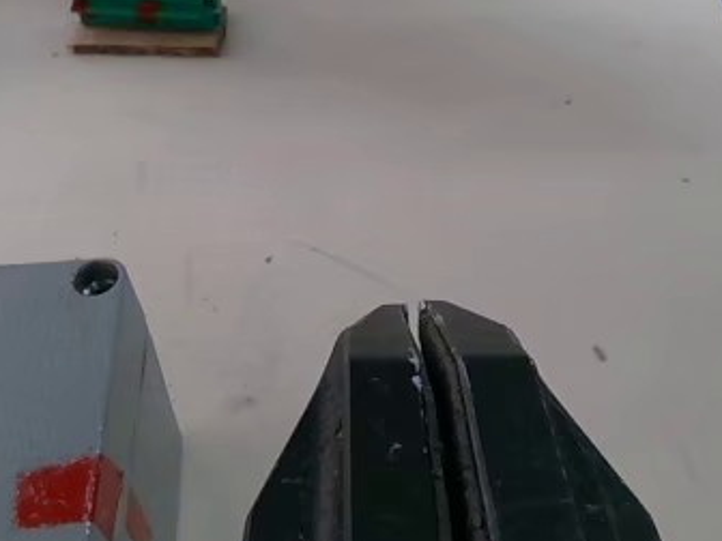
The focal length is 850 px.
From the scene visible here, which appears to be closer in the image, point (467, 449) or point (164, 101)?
point (467, 449)

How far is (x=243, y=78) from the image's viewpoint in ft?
0.849

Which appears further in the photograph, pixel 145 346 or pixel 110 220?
pixel 110 220

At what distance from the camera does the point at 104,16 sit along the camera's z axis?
26.4 centimetres

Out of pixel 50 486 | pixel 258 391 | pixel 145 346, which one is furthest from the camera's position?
pixel 258 391

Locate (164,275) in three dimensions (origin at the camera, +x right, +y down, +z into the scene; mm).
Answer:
(-49, 1, 207)

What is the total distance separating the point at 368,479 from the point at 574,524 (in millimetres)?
16

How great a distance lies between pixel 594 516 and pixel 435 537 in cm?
1.3

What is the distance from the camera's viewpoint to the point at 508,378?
0.075 meters

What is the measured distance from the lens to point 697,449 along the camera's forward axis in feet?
0.586

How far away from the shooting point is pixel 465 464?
68mm

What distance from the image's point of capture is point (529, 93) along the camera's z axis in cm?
25.5

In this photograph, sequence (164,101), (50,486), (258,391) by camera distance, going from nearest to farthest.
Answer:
1. (50,486)
2. (258,391)
3. (164,101)

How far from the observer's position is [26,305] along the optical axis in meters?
0.135

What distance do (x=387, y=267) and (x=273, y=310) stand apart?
31 millimetres

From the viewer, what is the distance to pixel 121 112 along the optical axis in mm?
248

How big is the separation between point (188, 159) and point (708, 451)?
0.493 ft

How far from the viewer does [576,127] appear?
0.244 meters

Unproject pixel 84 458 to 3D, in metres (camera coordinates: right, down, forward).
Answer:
(-0.039, 0.026, 0.118)

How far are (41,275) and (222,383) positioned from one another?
58mm

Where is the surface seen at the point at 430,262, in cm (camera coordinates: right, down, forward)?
(1.7, -0.2, 21.1)

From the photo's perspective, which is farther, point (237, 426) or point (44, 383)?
point (237, 426)

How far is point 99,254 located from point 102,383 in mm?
92
